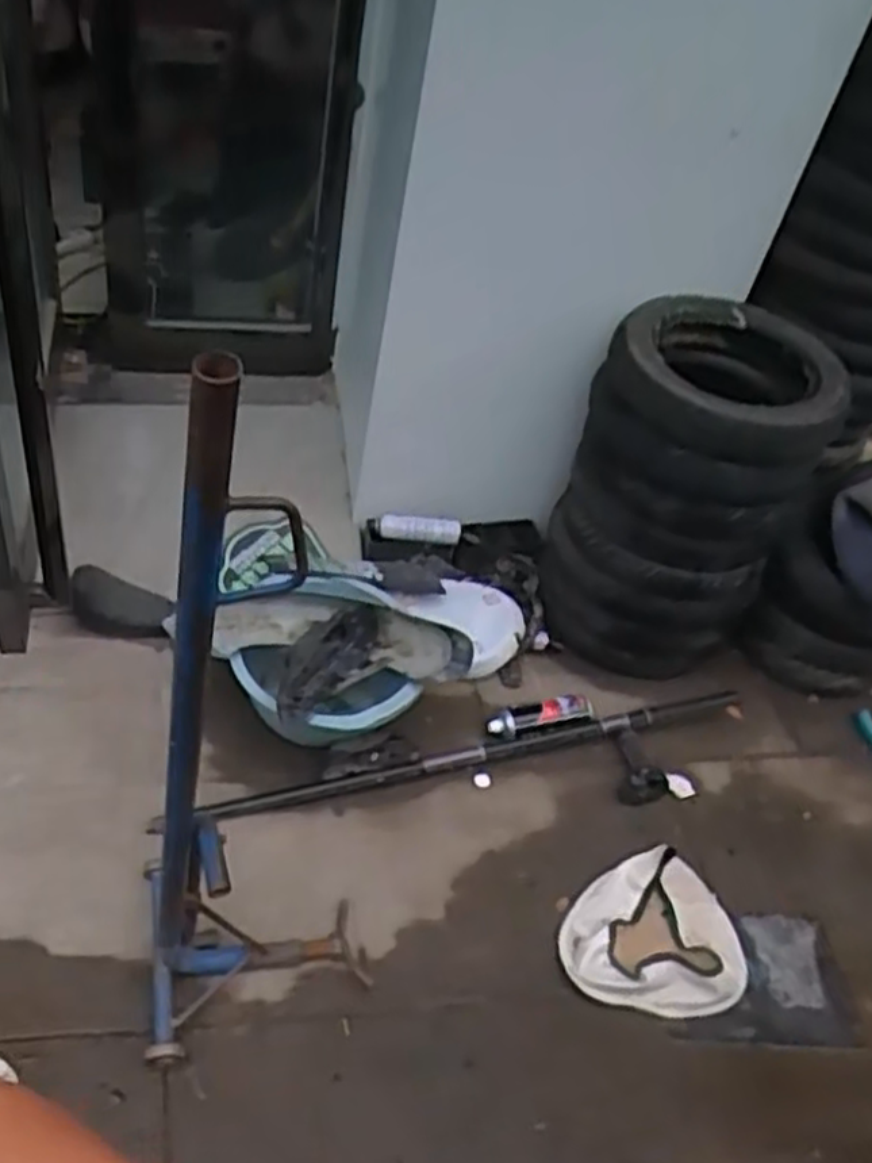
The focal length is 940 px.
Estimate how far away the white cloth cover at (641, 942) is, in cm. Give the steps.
Edge pixels: (556, 943), (742, 944)
Actual span ≈ 28.2 cm
Apparent span = √((742 - 556)² + (944 - 943)²) = 186 px
Distance = focal length × actual span / apparent span = 940 × 28.2 / 186 = 142.5 cm
